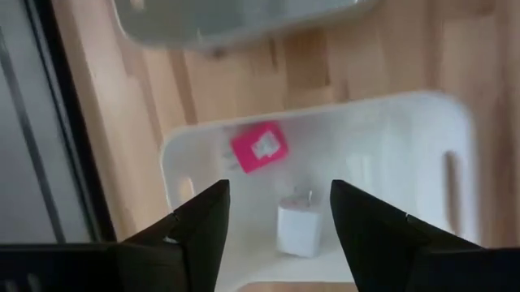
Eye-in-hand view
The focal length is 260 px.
the small white cube side relative to gripper (left/right): right
Camera frame vertical offset sign from the tool axis for the small white cube: down
gripper advance needed to reach the small white cube: 9.5 cm
